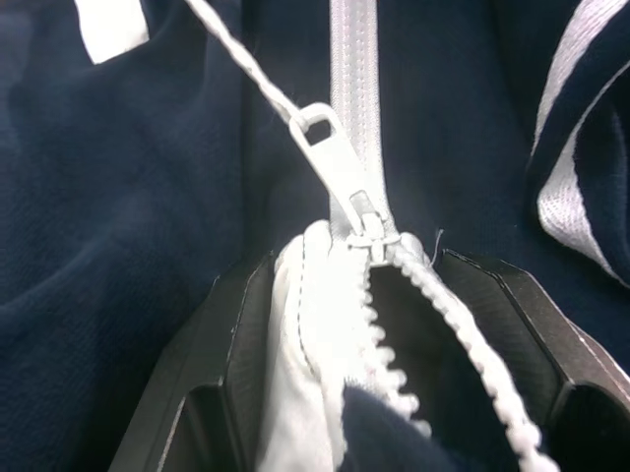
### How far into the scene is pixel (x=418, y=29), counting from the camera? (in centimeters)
approximately 11.5 centimetres

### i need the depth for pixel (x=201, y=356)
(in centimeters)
approximately 6.2 centimetres

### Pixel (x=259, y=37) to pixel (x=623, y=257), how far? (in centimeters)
approximately 10.4 centimetres

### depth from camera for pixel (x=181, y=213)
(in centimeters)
approximately 8.6 centimetres

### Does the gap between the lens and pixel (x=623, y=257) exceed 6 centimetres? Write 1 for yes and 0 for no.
1

